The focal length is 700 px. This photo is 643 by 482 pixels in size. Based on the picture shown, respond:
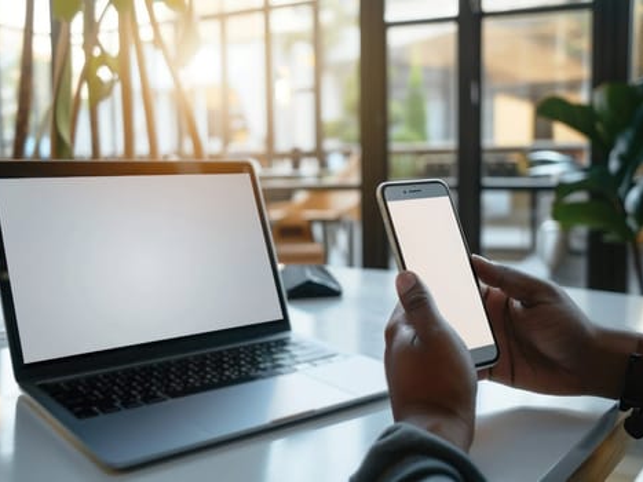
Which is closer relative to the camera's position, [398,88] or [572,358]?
[572,358]

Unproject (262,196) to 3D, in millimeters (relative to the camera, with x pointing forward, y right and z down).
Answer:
(941, -79, -60)

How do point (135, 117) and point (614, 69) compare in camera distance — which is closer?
point (135, 117)

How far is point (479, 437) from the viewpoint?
0.59 m

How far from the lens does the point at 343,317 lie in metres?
1.02

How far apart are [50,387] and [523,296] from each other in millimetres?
485

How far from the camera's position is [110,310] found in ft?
2.50

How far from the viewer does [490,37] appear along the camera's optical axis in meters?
3.06

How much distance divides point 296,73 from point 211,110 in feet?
3.51

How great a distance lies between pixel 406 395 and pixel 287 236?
3.35m

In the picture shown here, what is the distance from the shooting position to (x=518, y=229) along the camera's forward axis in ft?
10.9

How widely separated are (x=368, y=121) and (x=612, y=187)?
127 centimetres

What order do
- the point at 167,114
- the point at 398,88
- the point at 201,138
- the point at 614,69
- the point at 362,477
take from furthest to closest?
the point at 167,114 → the point at 398,88 → the point at 614,69 → the point at 201,138 → the point at 362,477

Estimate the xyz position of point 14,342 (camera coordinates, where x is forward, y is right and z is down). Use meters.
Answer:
(0.70, -0.30, 0.10)

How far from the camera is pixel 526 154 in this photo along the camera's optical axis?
322 cm

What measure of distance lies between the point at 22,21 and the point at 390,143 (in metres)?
2.34

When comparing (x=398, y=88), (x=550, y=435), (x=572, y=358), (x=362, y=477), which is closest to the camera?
(x=362, y=477)

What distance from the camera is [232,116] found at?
5.82 metres

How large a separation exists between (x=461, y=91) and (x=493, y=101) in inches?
6.5

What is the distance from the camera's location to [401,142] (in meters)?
3.40

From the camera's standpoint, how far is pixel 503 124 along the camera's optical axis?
318cm

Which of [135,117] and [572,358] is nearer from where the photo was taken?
[572,358]

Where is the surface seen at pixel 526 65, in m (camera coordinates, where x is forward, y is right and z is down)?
(3.16, 0.93, -0.80)
